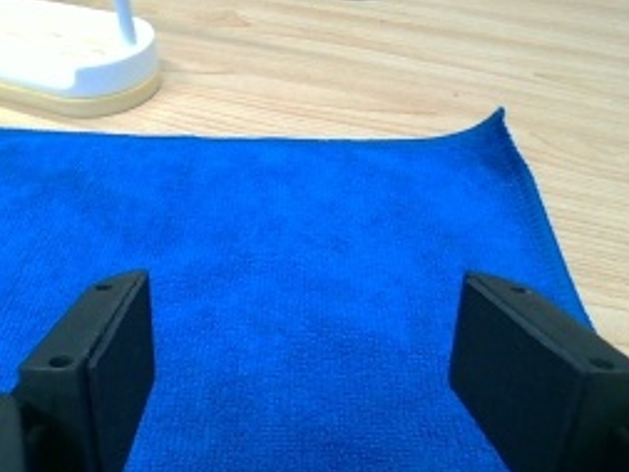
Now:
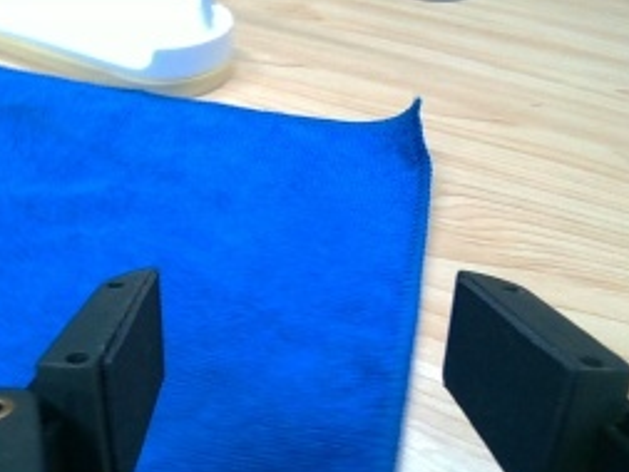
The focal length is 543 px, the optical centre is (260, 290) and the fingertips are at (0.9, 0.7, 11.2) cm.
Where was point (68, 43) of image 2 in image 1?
out of view
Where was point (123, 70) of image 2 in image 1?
[47, 91]
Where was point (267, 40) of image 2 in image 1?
[195, 50]
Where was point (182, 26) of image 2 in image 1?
[102, 42]
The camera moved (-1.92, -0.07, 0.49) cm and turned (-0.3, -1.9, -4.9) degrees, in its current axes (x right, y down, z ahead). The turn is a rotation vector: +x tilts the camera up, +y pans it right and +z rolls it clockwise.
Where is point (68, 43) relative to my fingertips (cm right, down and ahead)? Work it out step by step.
Match in image 1: out of view, so can't triangulate
Estimated depth ≈ 26.9 cm
Right of the camera ≈ -9.6 cm
Down from the camera ≈ -12.4 cm
From the fingertips = (right, down, depth) - fingertips = (-9.6, -12.4, 26.9) - (0.9, 0.7, 11.2) = (-10.5, -13.1, 15.7) cm
Between the fingers? no
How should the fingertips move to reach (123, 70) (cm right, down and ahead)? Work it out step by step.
Match in image 1: (47, 91)
Lens distortion: small
Without the rotation = (47, 91) rotated by (0.3, 1.9, 4.9) degrees = (85, 74)
Shift in x = 85 - 123 = -38 px
Pixels from centre = 85 - 260 = -175 px
Depth = (focal length × move right - pixels from centre × move ahead) / shift = (543 × (-1.92) - (-175) × 0.49) / (-38) = (-1042.56 - (-85.75)) / (-38) = -956.81 / (-38) = 25.2 cm
Right of the camera = (x - centre x) × depth / focal length = (123 - 260) × 25.2 / 543 = -6.4 cm
Down from the camera = (y - centre y) × depth / focal length = (70 - 290) × 25.2 / 543 = -10.2 cm
From the fingertips = (right, down, depth) - fingertips = (-6.4, -10.2, 25.2) - (0.9, 0.7, 11.2) = (-7.3, -10.9, 14.0) cm
Between the fingers? no
